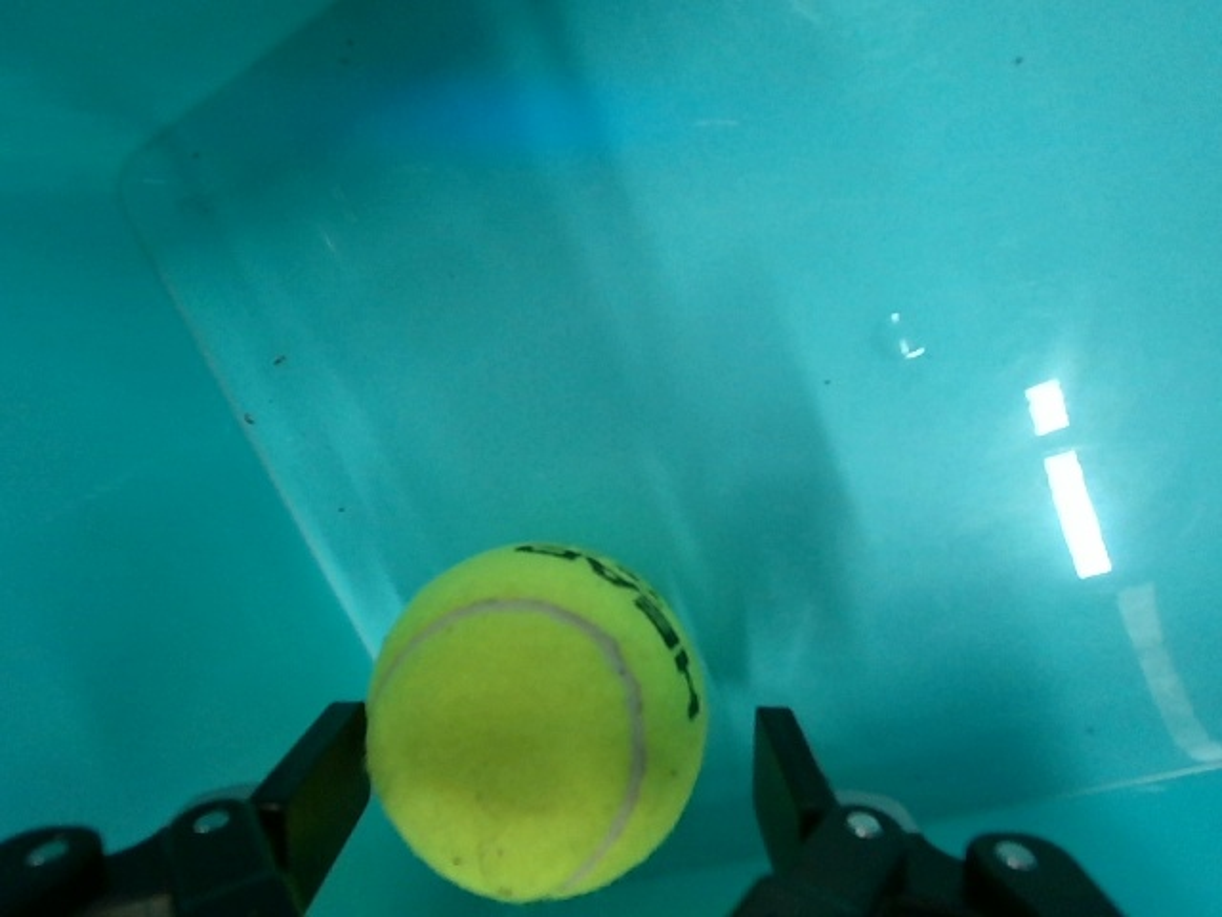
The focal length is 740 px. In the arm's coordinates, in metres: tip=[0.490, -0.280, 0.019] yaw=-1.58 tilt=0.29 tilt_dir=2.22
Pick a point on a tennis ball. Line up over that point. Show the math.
Tennis ball: at (537, 747)
Going straight down, the gripper lands at: (566, 730)
Offset right in the picture ≈ 0.006 m (as if seen from straight overhead; perspective puts the point's pixel left of the landing spot)
Offset up in the picture ≈ 0.022 m (as if seen from straight overhead; perspective puts the point's pixel below the landing spot)
Picture right, in the arm's axes = (cos(yaw), sin(yaw)) = (cos(-1.58), sin(-1.58)) = (-0.009, -1.000)
Picture up, in the arm's axes = (-sin(yaw), cos(yaw)) = (1.000, -0.009)
Move = offset right × picture right + offset up × picture up = 0.006 × (-0.009, -1.000) + 0.022 × (1.000, -0.009) = (0.022, -0.006) m
Target = tip + move = (0.490, -0.280) + (0.022, -0.006) = (0.512, -0.286) m
Distance to move = √(0.022² + (-0.006)²) = 0.023 m
Lined up to begin with (within 0.02 m)? 0.023 ≥ 0.02, so no
